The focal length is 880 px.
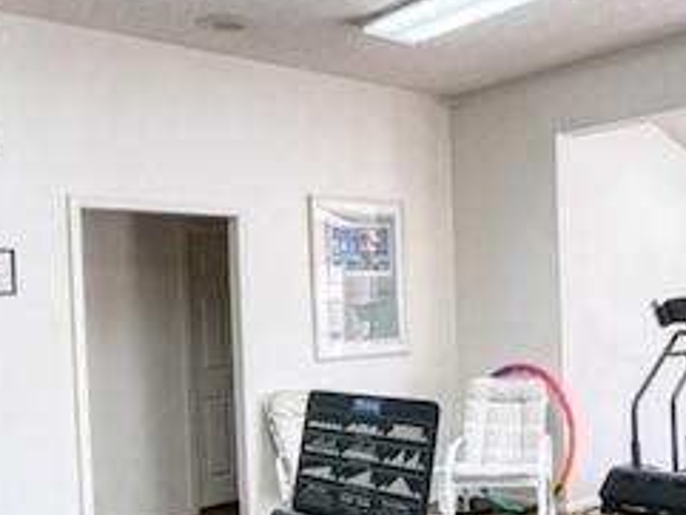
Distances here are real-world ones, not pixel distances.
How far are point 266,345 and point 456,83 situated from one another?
7.29 ft

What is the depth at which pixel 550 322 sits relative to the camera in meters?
5.80

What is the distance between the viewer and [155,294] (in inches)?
252

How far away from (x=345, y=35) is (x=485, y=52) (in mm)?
877

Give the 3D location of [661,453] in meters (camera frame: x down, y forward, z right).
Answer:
(1.51, 6.41, 2.45)

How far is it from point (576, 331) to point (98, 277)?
3.14 m

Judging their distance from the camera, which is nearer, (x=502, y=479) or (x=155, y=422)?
(x=502, y=479)

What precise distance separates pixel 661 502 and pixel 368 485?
4382 mm

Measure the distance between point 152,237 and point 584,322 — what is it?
2990mm

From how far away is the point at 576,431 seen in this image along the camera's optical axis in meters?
5.65

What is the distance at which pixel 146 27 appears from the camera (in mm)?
5177

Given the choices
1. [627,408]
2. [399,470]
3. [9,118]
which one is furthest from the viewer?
[627,408]

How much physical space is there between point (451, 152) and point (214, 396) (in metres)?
2.46

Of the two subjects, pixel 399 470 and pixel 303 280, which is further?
pixel 303 280

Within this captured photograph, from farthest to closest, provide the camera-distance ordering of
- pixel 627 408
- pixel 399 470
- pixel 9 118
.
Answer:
pixel 627 408
pixel 9 118
pixel 399 470

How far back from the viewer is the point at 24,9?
4.98 metres

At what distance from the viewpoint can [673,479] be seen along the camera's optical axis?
513 cm

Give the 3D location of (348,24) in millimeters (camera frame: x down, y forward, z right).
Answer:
(-1256, 4979, 66)

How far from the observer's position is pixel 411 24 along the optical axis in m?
4.87

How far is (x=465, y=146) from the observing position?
21.4ft

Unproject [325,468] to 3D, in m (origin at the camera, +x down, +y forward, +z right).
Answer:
(0.35, 1.47, -0.02)

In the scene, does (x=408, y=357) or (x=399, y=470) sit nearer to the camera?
(x=399, y=470)

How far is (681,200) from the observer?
269 inches
